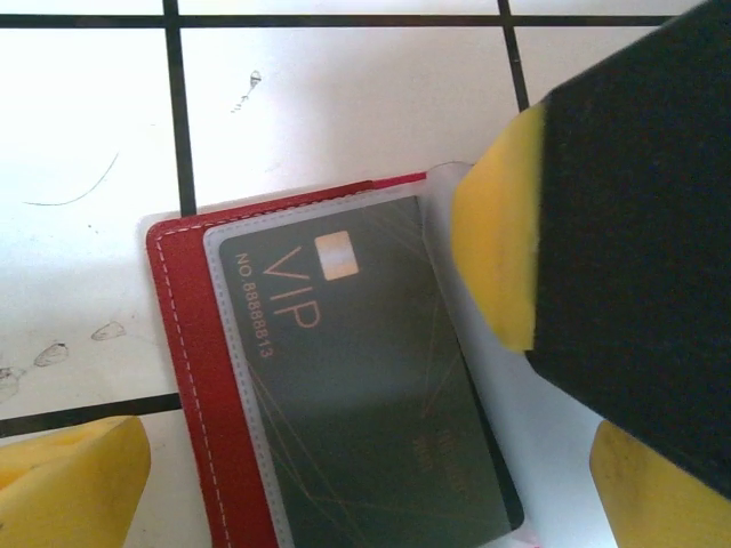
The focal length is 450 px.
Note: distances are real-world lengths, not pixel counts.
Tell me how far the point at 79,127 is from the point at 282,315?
0.232 feet

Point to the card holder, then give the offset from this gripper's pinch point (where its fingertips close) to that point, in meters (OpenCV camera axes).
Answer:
[185,343], offset (-0.043, -0.019, 0.011)

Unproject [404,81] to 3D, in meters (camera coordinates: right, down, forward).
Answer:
(0.012, -0.057, 0.131)

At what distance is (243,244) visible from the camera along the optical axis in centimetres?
10.7

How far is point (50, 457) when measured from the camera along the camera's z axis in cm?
7.3

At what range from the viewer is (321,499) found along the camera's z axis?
101 mm

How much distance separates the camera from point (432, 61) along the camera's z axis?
134mm

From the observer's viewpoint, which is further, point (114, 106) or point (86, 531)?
point (114, 106)

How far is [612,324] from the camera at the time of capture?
0.051 m

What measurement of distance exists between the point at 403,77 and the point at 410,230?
0.049 metres

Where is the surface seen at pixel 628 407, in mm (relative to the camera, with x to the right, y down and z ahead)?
(30, 15, 51)

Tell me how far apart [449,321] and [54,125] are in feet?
0.362

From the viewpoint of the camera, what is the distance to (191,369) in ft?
0.341

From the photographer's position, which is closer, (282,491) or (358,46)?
(282,491)

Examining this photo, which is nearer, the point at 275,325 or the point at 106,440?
the point at 106,440

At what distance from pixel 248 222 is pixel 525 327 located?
0.235 feet

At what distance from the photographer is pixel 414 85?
13.1 centimetres

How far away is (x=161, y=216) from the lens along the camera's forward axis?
0.372ft
